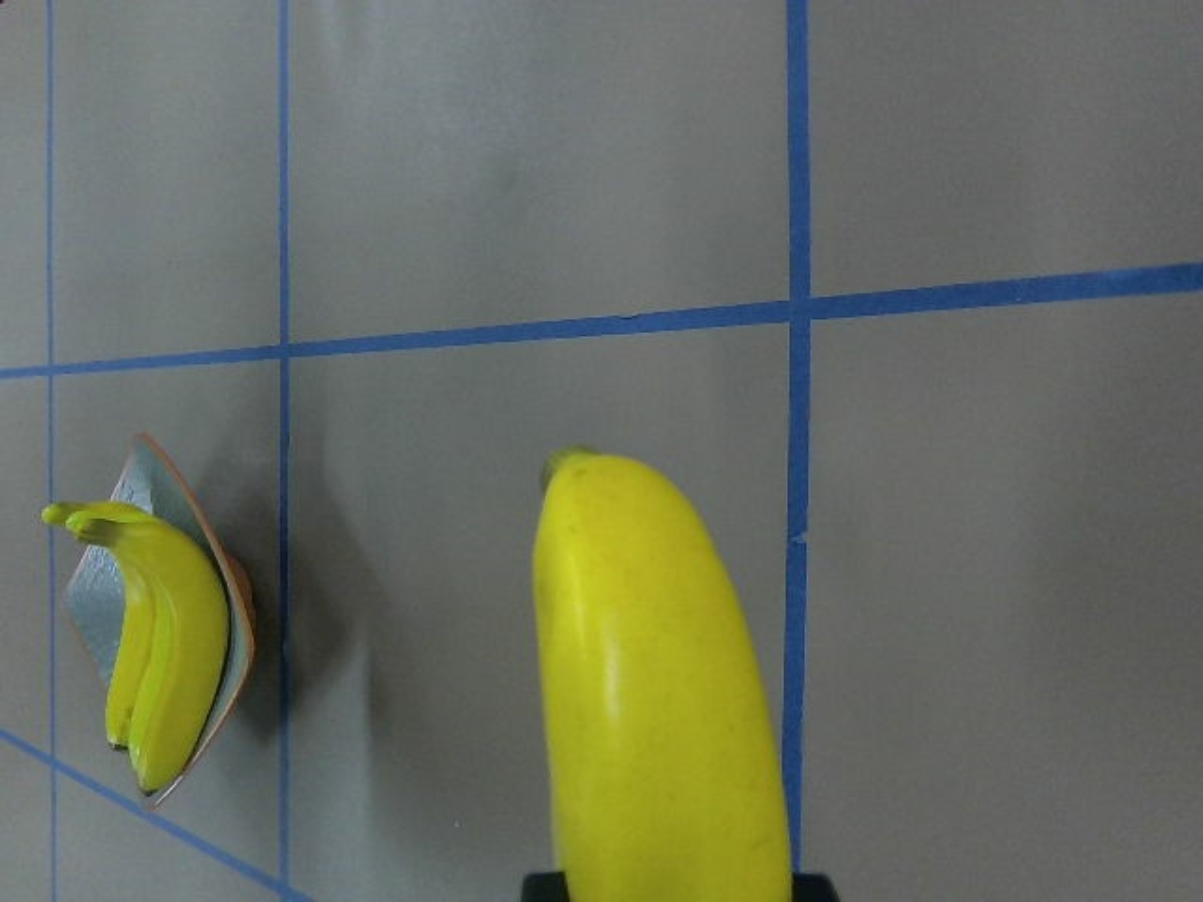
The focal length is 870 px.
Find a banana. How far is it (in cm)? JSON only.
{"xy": [662, 750], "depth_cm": 13.8}
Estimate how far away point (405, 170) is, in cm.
55.4
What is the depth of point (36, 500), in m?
0.90
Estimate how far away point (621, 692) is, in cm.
14.3
